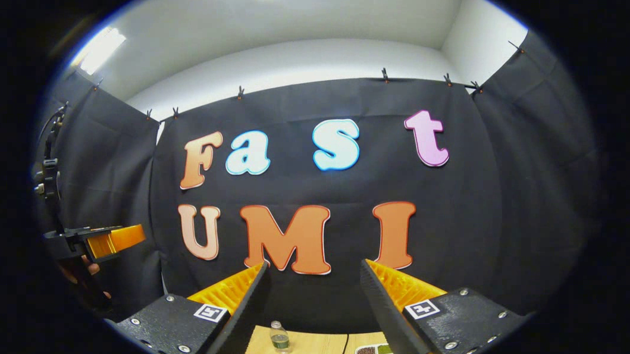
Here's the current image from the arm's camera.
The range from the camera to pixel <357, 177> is 51.1 cm.
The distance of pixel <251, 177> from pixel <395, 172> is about 41.5 cm.
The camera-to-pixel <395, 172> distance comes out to 50.3 cm.
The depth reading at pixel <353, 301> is 44.9 cm.
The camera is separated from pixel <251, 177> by 53.7 cm.
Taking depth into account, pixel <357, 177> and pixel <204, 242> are 53.1 cm apart.
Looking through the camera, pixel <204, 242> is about 50.5 cm away.
